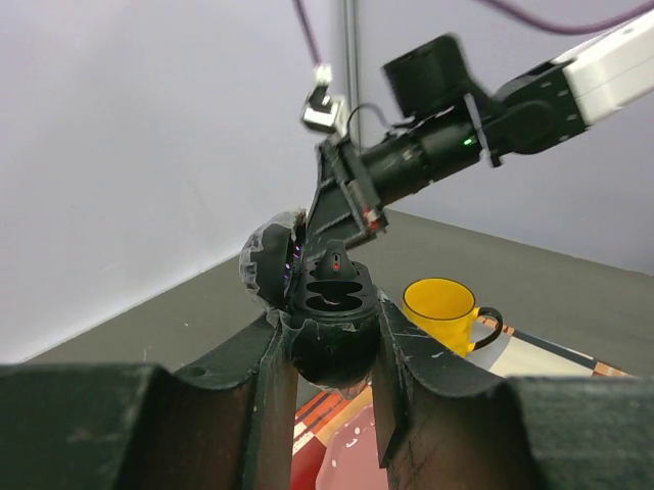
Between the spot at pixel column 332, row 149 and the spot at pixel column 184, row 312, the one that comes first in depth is the spot at pixel column 332, row 149.
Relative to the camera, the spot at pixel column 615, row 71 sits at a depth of thirty centimetres.
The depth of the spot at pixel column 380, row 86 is ninety-three centimetres.
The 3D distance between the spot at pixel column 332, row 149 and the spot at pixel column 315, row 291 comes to twenty-eight centimetres.
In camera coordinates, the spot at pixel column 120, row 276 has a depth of sixty-nine centimetres.
